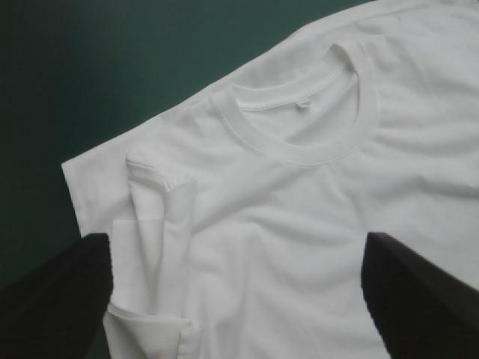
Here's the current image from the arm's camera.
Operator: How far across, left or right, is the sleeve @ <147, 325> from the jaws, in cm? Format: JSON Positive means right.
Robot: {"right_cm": -7.3}
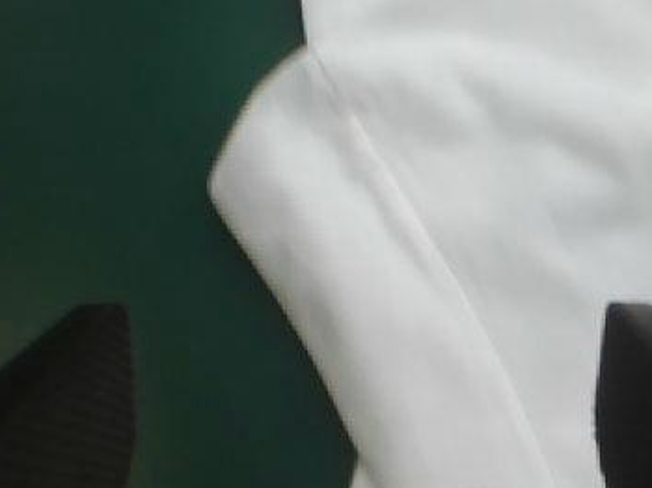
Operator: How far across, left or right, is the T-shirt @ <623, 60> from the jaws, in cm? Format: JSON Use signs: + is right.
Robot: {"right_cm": 8.2}
